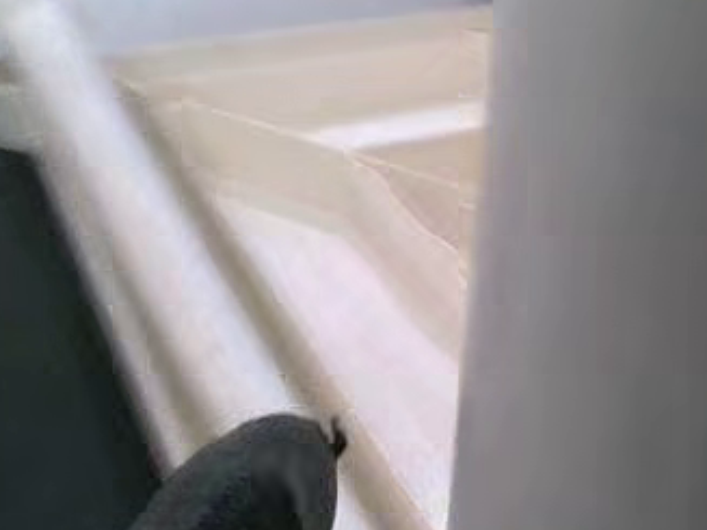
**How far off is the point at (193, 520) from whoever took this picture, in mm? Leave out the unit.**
73

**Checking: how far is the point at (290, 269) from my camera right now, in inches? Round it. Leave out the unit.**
13

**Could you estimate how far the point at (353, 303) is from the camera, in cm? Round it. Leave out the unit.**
31

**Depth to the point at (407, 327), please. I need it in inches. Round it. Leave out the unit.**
12

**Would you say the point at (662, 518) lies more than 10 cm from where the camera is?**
No.

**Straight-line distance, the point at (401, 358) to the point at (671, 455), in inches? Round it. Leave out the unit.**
9

